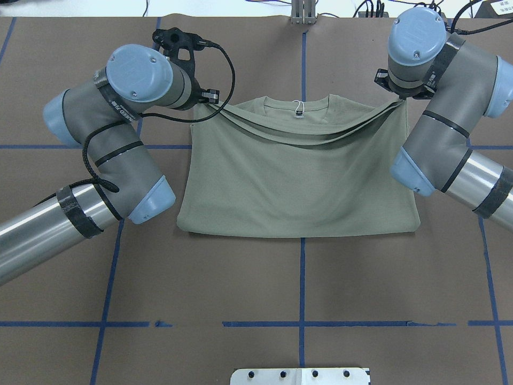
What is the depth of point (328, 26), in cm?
102.9
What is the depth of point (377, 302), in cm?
77.2
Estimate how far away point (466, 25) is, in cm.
103.5
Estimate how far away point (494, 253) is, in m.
0.814
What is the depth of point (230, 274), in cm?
79.1
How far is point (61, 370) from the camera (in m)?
0.718
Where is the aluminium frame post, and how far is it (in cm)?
(303, 12), 99.0 cm
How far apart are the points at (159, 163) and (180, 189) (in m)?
0.088
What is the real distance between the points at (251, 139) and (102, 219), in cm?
41.2
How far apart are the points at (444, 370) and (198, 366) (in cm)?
48.0
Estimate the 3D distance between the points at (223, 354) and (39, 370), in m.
0.351
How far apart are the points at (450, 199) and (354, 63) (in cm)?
43.2
